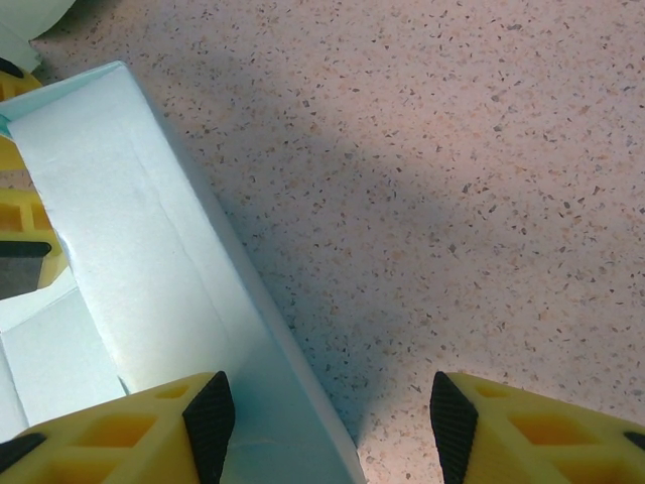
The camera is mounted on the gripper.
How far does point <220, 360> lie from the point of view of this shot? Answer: approx. 10.0 cm
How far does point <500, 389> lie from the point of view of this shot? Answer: approx. 7.8 cm
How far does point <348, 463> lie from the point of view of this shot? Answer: approx. 9.9 cm
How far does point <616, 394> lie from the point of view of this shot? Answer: approx. 17.0 cm
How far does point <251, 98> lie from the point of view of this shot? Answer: approx. 22.5 cm
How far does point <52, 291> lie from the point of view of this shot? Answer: approx. 21.0 cm
